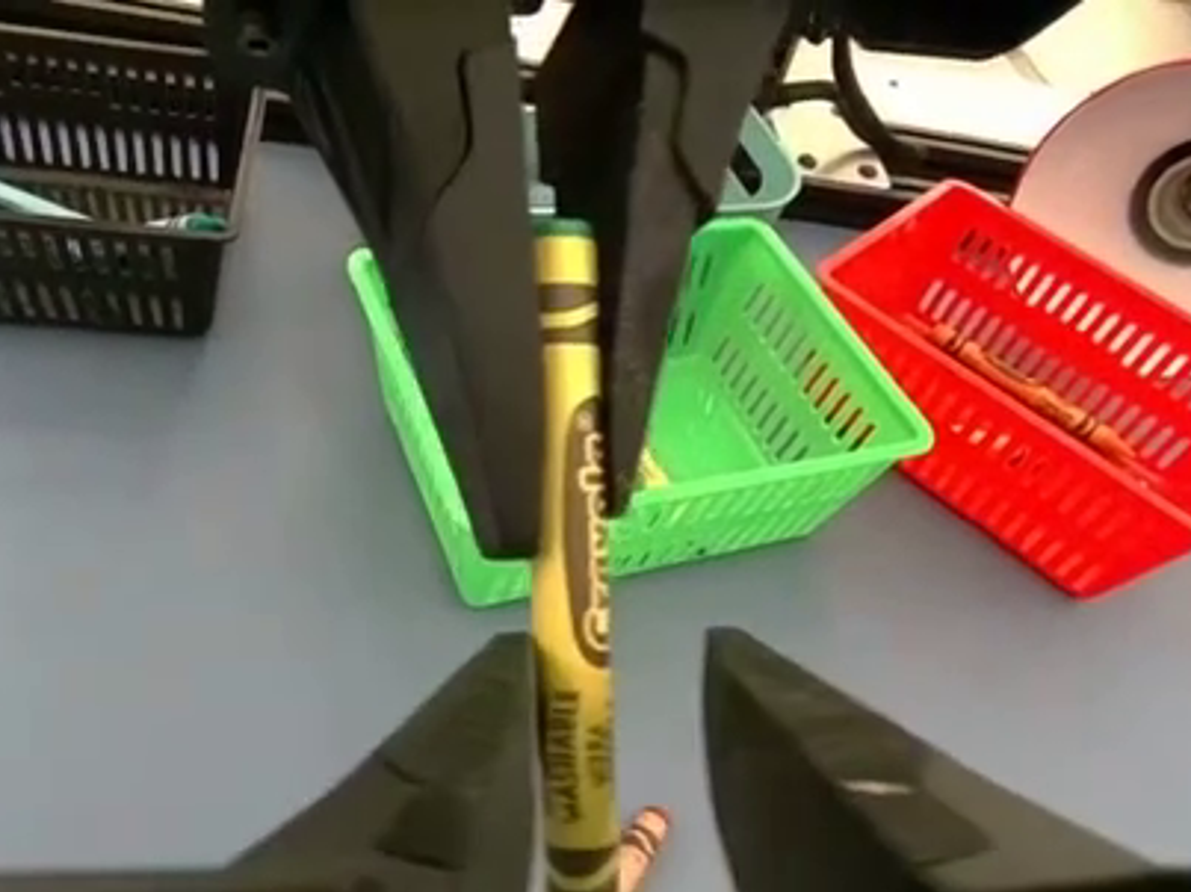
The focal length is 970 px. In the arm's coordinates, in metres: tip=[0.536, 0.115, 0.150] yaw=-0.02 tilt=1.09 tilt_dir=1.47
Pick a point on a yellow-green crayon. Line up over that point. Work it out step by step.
Yellow-green crayon: pixel (571, 506)
Going straight down, the gripper lands at: (618, 689)
Error right in the image ≈ -0.008 m
Error up in the image ≈ 0.011 m
Image right, in the arm's axes = (cos(yaw), sin(yaw)) = (cos(-0.02), sin(-0.02)) = (1.000, -0.020)
Image up, in the arm's axes = (-sin(yaw), cos(yaw)) = (0.020, 1.000)
Move = error right * image right + error up * image up = -0.008 * (1.000, -0.020) + 0.011 * (0.020, 1.000) = (-0.008, 0.011) m
New position = tip + move = (0.536, 0.115) + (-0.008, 0.011) = (0.528, 0.126) m
Distance to move = sqrt((-0.008)^2 + 0.011^2) = 0.014 m
Lined up already (within 0.02 m)? 0.014 < 0.02, so yes
